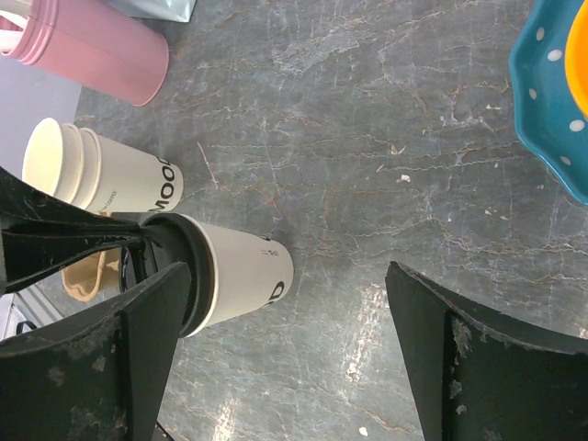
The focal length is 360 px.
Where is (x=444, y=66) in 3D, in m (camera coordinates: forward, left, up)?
(0.273, -0.116, 0.118)

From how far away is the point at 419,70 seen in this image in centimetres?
28.4

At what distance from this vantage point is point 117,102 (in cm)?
54.8

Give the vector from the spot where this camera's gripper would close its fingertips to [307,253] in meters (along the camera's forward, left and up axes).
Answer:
(0.180, -0.016, -0.008)

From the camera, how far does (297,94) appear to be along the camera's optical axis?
0.351 metres

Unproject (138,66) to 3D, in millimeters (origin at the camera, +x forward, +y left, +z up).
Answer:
(450, 194, 195)

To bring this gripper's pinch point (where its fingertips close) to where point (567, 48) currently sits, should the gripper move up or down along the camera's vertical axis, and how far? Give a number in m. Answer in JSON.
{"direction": "up", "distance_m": 0.105}

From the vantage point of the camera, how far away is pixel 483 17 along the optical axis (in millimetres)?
260

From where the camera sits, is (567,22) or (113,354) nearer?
(113,354)

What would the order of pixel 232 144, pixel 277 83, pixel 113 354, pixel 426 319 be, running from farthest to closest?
pixel 232 144 > pixel 277 83 > pixel 426 319 > pixel 113 354

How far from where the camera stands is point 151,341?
109mm

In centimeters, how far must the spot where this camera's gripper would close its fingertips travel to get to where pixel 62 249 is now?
11.6

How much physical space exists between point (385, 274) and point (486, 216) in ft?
0.278

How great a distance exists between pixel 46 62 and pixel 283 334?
391 millimetres

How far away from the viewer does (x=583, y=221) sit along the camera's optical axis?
0.217m

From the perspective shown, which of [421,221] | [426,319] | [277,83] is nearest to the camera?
[426,319]

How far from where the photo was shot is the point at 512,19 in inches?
9.80

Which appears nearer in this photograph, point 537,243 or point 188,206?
point 537,243

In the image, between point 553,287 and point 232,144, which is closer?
point 553,287

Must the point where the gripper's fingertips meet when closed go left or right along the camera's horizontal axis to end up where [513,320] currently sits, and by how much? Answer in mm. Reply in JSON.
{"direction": "right", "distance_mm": 57}

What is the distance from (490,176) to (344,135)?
0.123m

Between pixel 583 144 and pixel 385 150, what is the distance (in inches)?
5.05

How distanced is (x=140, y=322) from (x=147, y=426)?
33 millimetres

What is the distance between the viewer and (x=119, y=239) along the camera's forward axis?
22.0 cm

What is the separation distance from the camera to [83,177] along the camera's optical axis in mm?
331

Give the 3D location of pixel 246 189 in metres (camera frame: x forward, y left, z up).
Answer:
(0.378, 0.048, 0.033)

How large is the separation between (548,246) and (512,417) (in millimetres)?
200
